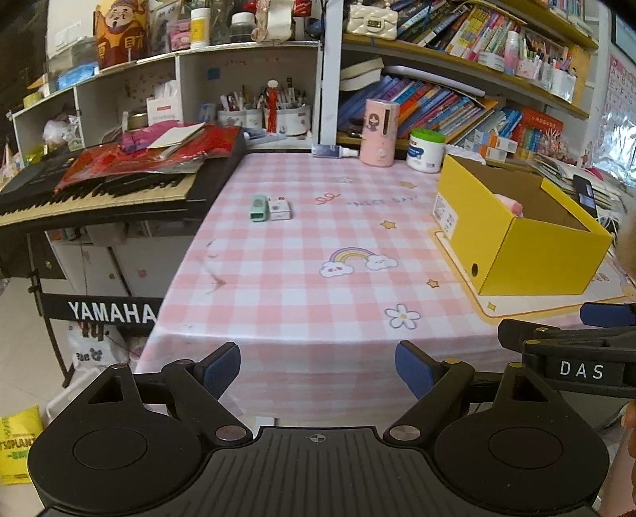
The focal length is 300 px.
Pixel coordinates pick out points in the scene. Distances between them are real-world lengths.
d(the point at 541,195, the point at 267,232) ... 520 mm
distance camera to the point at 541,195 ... 448 mm
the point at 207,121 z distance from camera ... 769 mm
